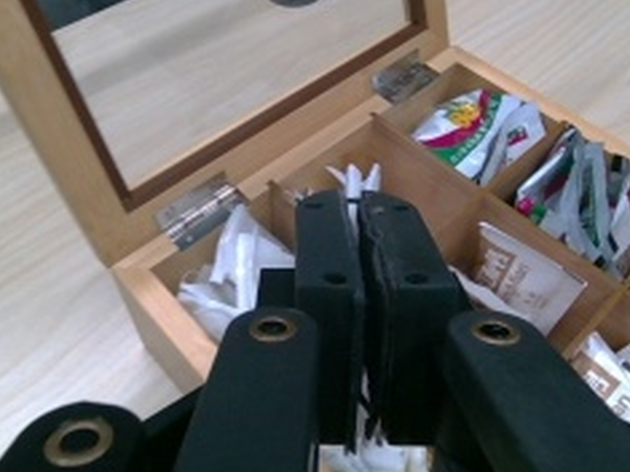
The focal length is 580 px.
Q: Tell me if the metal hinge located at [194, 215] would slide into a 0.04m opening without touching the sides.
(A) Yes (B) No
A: A
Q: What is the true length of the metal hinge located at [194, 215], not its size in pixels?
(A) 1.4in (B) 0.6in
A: A
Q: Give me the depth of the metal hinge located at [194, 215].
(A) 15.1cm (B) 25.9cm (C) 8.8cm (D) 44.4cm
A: B
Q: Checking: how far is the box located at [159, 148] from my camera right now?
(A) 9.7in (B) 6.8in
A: A
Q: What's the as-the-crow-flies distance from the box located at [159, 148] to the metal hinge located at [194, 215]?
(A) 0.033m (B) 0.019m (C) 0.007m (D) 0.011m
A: A
